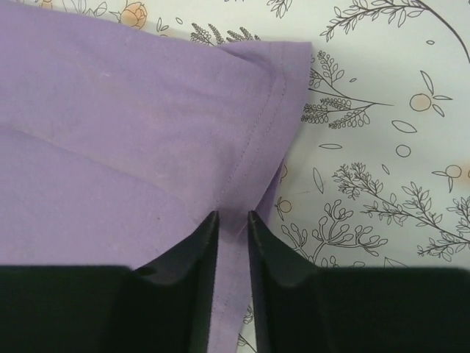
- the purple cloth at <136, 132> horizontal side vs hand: left
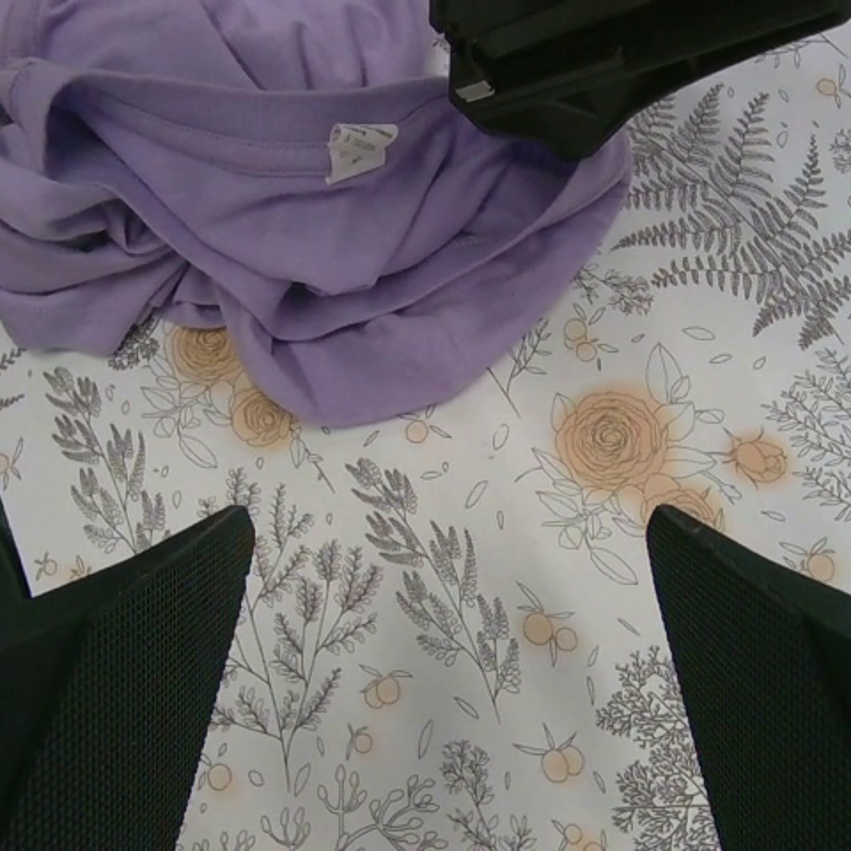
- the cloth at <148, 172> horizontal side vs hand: left
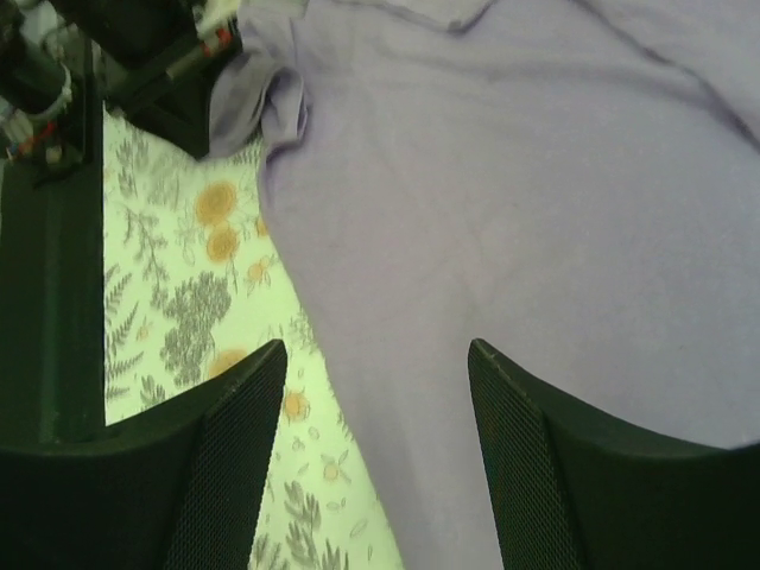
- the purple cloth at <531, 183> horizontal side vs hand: right
